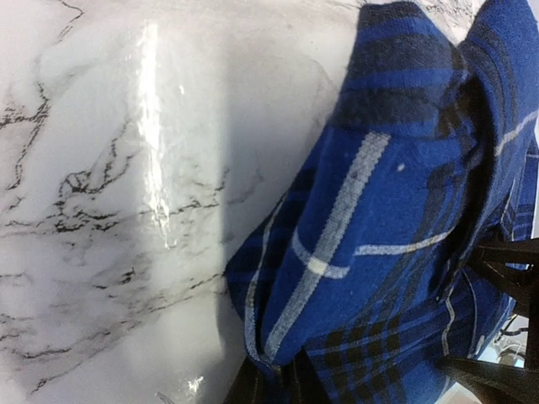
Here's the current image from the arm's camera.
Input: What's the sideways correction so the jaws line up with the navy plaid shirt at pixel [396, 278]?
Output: right 0.038 m
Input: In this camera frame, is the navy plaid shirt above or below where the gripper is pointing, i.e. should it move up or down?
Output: up
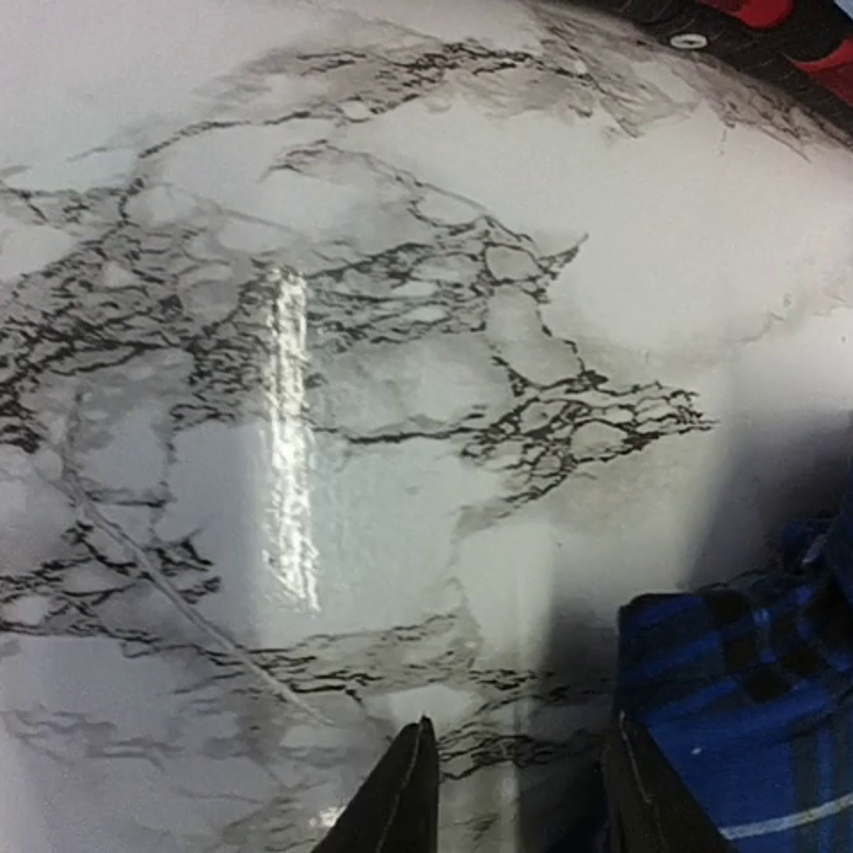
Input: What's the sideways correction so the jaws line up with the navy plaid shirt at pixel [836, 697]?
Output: right 0.057 m
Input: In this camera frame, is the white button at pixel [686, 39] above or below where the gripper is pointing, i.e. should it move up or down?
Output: up
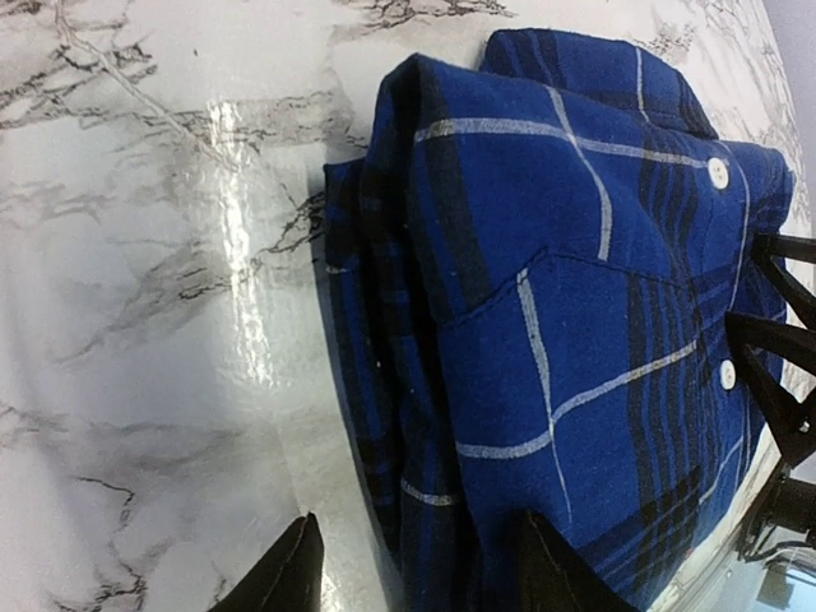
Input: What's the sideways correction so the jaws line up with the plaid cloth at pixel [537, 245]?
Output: right 0.025 m
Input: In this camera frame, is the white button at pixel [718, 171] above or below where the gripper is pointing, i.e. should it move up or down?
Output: up
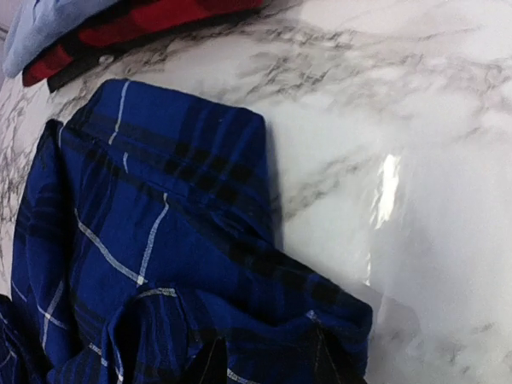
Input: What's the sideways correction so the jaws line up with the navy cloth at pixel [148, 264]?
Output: left 0.054 m
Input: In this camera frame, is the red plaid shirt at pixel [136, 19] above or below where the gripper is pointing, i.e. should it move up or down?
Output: up
